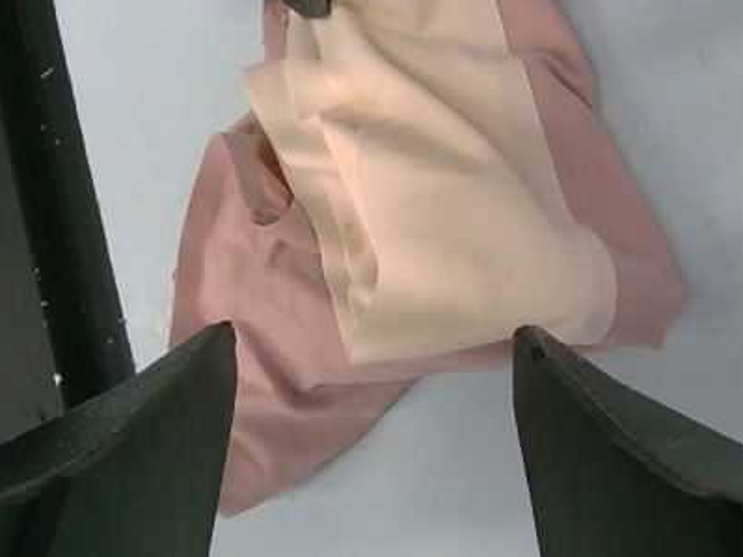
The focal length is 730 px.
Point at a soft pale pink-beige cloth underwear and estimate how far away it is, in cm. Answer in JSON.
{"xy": [432, 198], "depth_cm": 20.8}
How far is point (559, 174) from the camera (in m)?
0.221
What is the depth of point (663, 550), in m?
0.070
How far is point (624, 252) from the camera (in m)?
0.208
